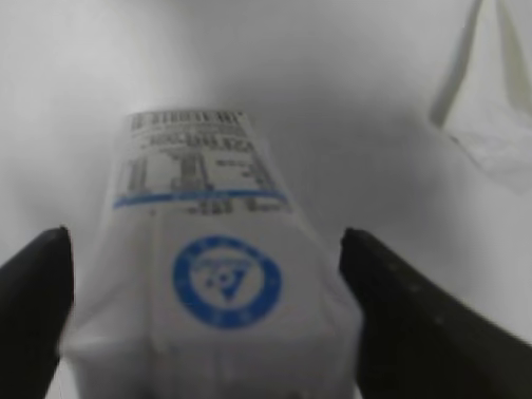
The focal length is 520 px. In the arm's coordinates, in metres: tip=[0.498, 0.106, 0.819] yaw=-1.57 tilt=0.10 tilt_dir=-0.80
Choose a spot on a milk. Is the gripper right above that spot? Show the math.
Milk: at (210, 251)
Going straight down, the gripper lands at: (192, 177)
Gap right in the image ≈ -0.003 m
Gap up in the image ≈ 0.028 m, ignoring height (the point only appears below the landing spot because of the viewpoint)
Image right, in the arm's axes = (cos(yaw), sin(yaw)) = (cos(-1.57), sin(-1.57)) = (0.001, -1.000)
Image up, in the arm's axes = (-sin(yaw), cos(yaw)) = (1.000, 0.001)
Move = gap right × image right + gap up × image up = -0.003 × (0.001, -1.000) + 0.028 × (1.000, 0.001) = (0.028, 0.003) m
New position = tip + move = (0.498, 0.106) + (0.028, 0.003) = (0.526, 0.109) m
Length of the move = √(0.028² + 0.003²) = 0.028 m
Lined up (within 0.02 m)? 0.028 ≥ 0.02, so no
